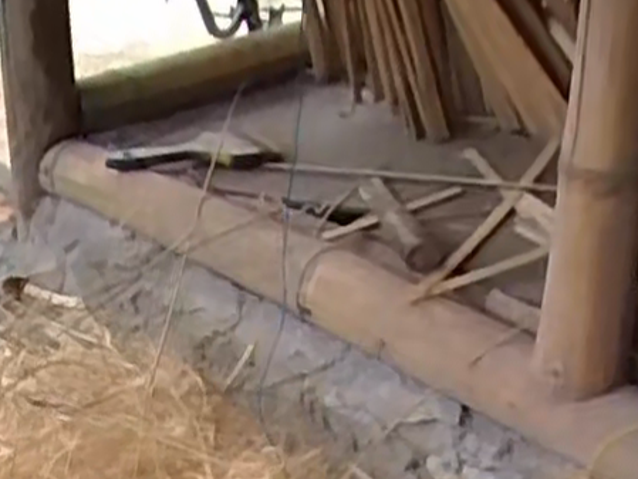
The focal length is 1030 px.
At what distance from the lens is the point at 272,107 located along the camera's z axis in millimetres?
1391

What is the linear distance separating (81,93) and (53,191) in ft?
0.438

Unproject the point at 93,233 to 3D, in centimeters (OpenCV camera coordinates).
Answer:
(-27.5, -0.7, 124.6)

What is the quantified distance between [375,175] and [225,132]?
21.6 cm

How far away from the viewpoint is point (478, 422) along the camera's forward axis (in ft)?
2.976

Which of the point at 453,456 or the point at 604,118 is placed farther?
the point at 453,456

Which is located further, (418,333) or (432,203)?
(432,203)

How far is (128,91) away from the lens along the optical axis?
1312 mm

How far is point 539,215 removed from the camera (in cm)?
111.1

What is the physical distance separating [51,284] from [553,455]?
0.710 m

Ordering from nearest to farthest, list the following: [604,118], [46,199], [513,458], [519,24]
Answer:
[604,118] < [513,458] < [519,24] < [46,199]

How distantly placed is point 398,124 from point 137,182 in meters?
0.337

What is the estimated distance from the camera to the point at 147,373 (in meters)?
0.960

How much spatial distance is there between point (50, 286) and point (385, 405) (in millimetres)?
533

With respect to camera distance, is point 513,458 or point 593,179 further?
point 513,458

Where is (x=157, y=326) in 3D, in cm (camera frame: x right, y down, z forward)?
(-19.1, 10.2, 120.6)

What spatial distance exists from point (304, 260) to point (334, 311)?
7.7 centimetres

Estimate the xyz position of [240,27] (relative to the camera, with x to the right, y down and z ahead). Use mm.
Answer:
(-119, -319, 1583)

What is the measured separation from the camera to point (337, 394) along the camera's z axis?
100.9 cm

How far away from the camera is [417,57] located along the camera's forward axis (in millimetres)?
1282

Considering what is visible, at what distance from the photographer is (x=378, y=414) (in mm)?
994

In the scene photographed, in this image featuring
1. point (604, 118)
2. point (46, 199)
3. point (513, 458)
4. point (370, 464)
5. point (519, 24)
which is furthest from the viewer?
point (46, 199)

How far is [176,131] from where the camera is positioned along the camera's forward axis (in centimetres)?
127.9
